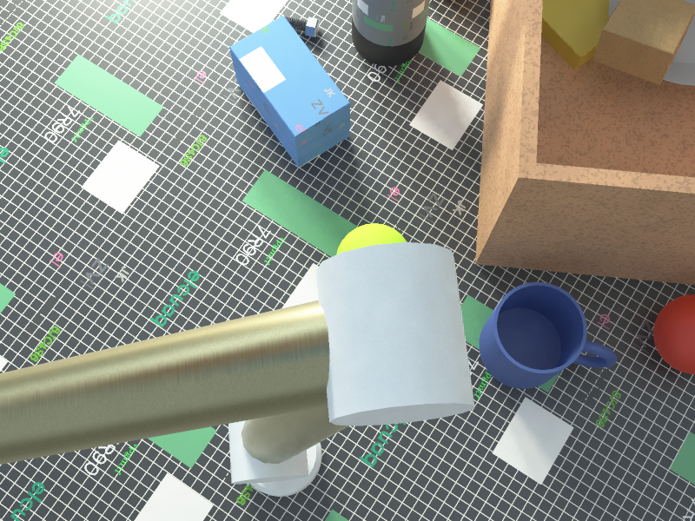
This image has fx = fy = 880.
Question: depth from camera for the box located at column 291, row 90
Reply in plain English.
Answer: 82.5 centimetres from the camera.

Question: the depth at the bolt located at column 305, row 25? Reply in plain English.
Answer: The depth is 91.4 centimetres.

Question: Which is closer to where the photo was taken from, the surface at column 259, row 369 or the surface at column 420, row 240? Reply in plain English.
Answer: Pretty sure it's the surface at column 259, row 369.

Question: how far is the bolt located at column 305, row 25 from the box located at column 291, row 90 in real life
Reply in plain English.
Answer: approx 12.3 centimetres

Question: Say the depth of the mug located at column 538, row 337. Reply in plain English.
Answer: 82.8 centimetres from the camera.

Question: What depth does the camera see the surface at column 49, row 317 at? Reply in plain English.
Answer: Estimated at 83.6 centimetres.

